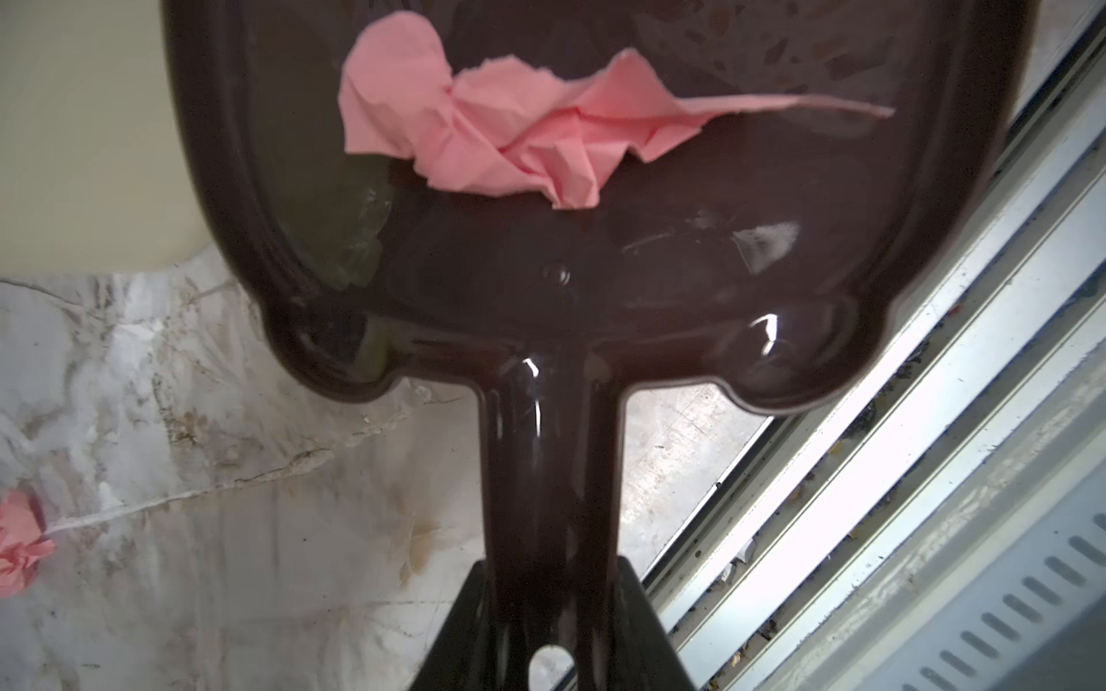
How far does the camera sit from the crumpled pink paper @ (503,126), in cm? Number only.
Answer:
7.1
